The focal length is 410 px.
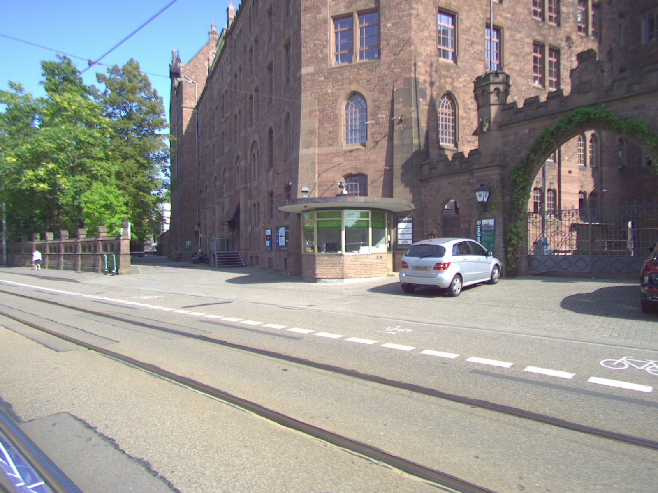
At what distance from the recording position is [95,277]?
23757mm

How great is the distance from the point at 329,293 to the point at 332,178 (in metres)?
7.48

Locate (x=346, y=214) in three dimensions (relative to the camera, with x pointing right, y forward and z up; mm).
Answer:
(697, 15813, 1200)

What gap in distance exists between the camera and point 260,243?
87.3 feet

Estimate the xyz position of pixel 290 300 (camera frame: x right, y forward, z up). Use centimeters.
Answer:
(-114, 1237, -160)

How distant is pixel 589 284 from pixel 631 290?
1.28 metres

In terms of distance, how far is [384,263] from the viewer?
16764mm

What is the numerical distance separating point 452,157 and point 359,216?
256 inches

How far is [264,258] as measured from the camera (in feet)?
84.1

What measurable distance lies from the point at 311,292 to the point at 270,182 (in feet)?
38.9

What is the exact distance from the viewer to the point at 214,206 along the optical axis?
43323 millimetres

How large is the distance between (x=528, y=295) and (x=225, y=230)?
28.6 meters

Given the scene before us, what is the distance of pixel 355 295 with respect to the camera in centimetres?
1286

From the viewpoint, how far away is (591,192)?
81.0 feet

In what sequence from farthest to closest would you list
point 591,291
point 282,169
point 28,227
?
1. point 28,227
2. point 282,169
3. point 591,291

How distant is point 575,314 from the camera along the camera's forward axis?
340 inches

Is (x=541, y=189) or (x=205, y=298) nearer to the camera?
(x=205, y=298)

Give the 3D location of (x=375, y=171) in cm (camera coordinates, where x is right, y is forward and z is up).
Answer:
(212, 1885, 335)

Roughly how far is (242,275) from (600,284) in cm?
1687

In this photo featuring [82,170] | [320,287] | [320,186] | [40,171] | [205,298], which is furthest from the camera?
[82,170]

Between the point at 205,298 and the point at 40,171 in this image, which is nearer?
the point at 205,298

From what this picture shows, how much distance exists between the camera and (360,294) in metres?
13.1

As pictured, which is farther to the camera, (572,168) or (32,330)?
(572,168)
